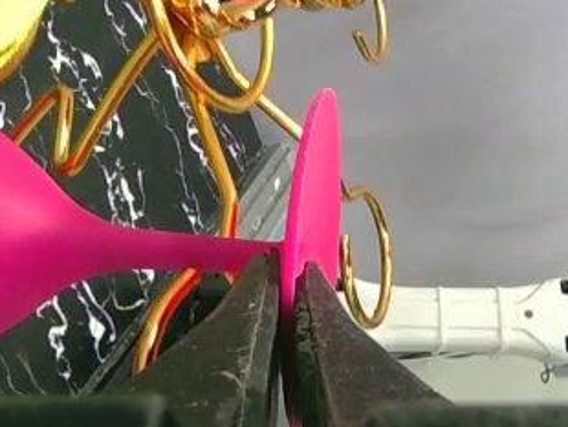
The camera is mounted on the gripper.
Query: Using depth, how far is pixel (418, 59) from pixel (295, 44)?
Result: 136 mm.
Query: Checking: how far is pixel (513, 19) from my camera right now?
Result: 698 mm.
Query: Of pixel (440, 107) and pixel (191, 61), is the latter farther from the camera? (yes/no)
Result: No.
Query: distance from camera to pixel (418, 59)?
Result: 754 mm.
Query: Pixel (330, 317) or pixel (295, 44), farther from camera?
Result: Pixel (295, 44).
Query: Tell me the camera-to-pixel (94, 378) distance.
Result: 556 mm.
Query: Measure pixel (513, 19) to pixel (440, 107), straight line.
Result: 124 mm.
